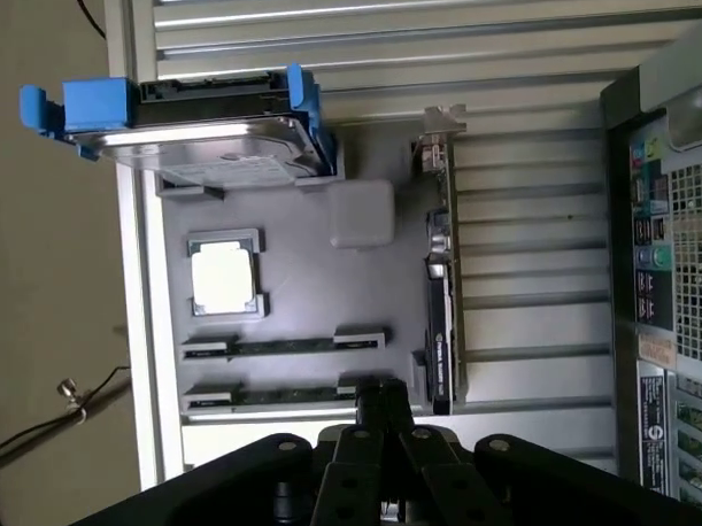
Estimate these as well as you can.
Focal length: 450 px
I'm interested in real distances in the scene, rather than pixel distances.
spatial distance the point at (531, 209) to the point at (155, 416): 32.4 cm
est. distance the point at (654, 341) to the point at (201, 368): 31.2 cm
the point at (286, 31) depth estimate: 33.5 cm
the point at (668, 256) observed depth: 27.7 cm
